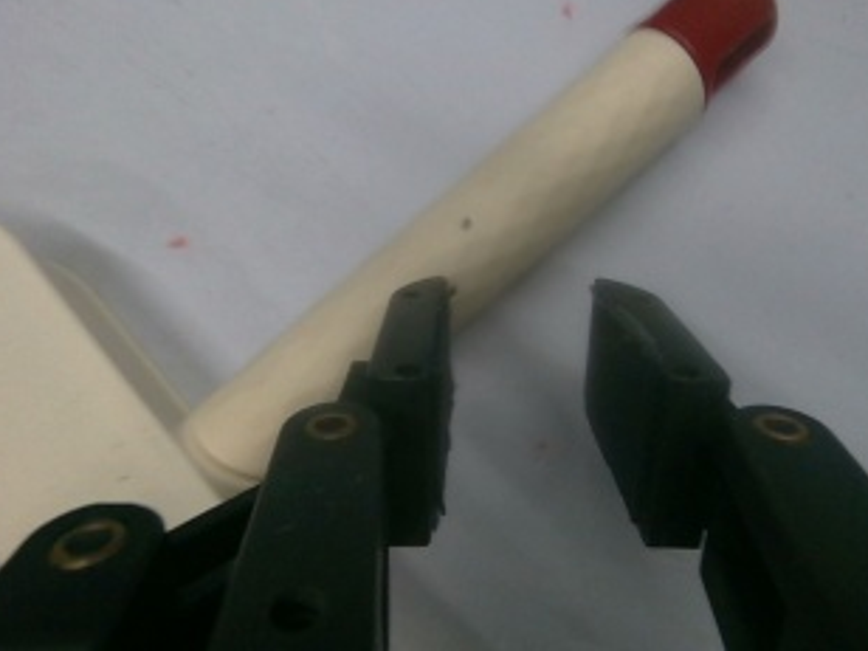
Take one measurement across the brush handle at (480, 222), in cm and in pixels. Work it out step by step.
Actual size ≈ 2.2 cm
Opposite edges: (452, 190), (522, 271)
Apparent size = √((522 − 452)² + (271 − 190)²) = 107 px
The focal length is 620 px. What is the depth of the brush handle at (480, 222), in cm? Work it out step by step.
Distance = focal length × actual size ÷ apparent size = 620 × 2.2 ÷ 107 = 12.7 cm
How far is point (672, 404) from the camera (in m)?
0.07
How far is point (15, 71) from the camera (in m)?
0.15
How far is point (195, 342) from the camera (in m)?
0.13
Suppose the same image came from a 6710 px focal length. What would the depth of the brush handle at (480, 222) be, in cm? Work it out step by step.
Distance = focal length × actual size ÷ apparent size = 6710 × 2.2 ÷ 107 = 138.0 cm
